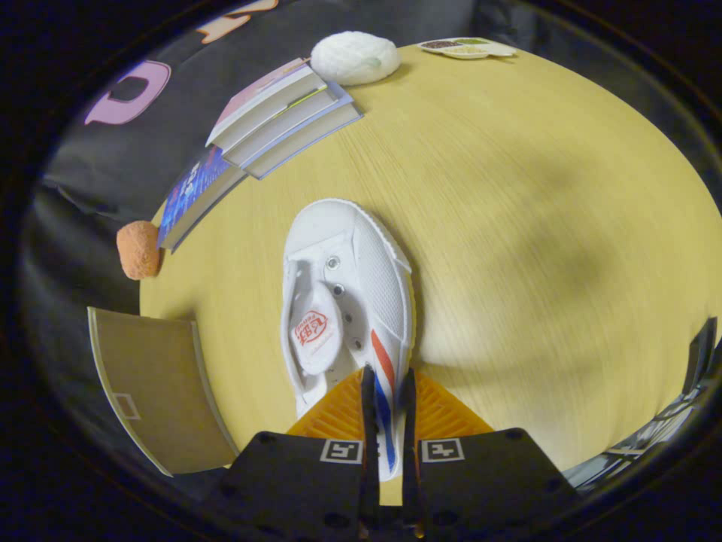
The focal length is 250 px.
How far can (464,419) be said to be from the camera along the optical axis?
7.9 centimetres

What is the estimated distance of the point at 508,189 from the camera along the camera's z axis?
0.161 m

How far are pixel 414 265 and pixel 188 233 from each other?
404 millimetres

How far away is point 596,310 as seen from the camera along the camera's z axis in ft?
0.369

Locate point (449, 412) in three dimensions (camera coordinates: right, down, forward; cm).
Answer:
(3.7, 7.2, 8.6)

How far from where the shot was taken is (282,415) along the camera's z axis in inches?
8.17

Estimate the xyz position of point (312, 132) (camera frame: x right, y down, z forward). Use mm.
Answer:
(-65, -194, 254)

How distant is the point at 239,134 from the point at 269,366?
0.309 metres

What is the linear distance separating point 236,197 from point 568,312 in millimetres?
403

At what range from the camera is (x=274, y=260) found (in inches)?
9.81

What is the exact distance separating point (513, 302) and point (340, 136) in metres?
0.267

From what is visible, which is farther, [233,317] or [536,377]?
[233,317]

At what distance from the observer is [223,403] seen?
25.2cm

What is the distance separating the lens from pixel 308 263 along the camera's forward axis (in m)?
0.182

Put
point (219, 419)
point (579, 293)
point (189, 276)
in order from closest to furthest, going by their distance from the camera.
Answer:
point (579, 293), point (219, 419), point (189, 276)

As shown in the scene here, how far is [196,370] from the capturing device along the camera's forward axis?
0.263 metres

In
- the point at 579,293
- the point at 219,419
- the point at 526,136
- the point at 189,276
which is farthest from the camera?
the point at 189,276

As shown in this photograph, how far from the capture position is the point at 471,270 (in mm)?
163

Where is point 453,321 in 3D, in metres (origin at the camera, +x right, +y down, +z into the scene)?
(0.064, 0.041, 0.160)

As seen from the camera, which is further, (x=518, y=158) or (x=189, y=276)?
(x=189, y=276)

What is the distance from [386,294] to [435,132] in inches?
7.50

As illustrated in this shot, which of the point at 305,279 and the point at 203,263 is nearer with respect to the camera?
the point at 305,279

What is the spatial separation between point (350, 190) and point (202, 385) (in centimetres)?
34.6
